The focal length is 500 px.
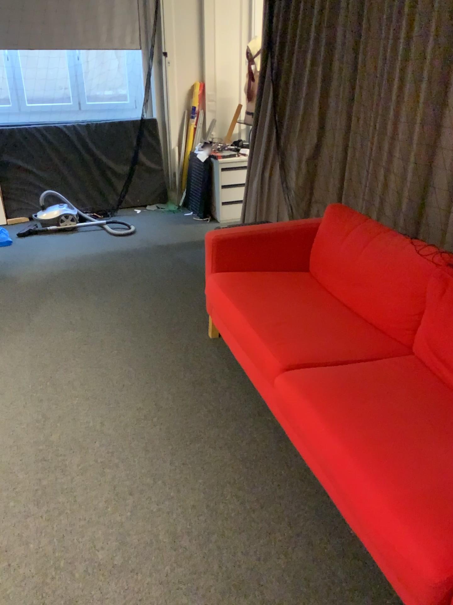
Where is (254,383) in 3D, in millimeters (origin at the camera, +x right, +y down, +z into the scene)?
(122, 362, 2082)

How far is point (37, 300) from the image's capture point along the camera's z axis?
3.37 metres

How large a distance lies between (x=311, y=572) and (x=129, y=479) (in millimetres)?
742

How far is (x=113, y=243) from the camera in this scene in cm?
443

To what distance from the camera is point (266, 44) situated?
3707mm

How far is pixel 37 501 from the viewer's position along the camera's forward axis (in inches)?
71.8

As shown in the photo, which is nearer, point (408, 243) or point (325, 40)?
point (408, 243)

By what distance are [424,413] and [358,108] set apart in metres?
2.01

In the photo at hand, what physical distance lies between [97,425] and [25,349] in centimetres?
84

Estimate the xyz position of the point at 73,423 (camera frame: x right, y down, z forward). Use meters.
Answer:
(-0.68, 0.56, 2.22)

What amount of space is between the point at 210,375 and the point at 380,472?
1282mm

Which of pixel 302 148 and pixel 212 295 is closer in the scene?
pixel 212 295

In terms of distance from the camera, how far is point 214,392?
95.7 inches

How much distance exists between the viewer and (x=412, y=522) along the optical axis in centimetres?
124

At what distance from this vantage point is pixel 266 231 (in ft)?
8.80

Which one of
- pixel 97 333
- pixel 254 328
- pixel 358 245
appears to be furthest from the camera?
pixel 97 333

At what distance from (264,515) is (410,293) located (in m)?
1.05

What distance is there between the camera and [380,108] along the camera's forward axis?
279cm

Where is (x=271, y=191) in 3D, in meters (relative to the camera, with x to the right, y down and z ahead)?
(0.35, -0.79, 3.78)

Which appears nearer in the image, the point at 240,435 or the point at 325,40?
the point at 240,435

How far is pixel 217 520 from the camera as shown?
1.75 metres

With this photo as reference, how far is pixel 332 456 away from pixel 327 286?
122 centimetres

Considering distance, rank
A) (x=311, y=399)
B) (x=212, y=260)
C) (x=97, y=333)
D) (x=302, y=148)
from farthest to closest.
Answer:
(x=302, y=148) → (x=97, y=333) → (x=212, y=260) → (x=311, y=399)
